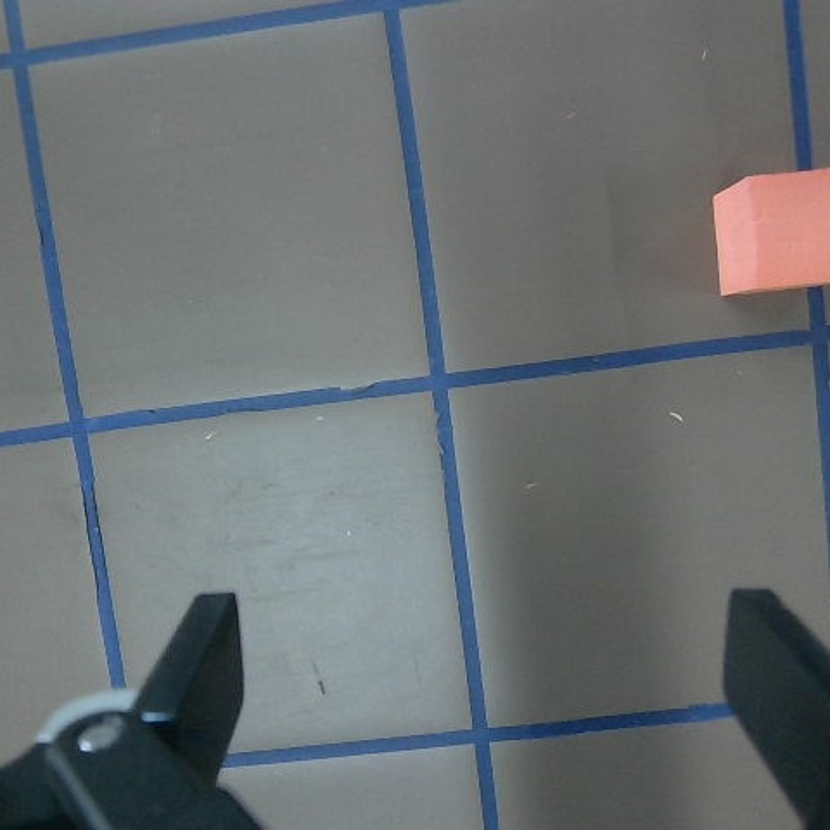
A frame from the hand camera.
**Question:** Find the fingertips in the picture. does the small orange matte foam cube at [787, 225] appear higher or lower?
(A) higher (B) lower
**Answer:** A

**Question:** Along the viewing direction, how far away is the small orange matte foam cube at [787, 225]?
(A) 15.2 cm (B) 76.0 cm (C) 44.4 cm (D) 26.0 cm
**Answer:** C

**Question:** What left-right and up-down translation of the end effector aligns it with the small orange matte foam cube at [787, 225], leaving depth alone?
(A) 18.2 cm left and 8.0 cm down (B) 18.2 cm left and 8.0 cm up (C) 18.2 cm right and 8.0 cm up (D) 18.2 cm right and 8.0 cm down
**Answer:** C

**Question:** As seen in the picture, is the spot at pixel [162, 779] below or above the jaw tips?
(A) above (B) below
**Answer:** B

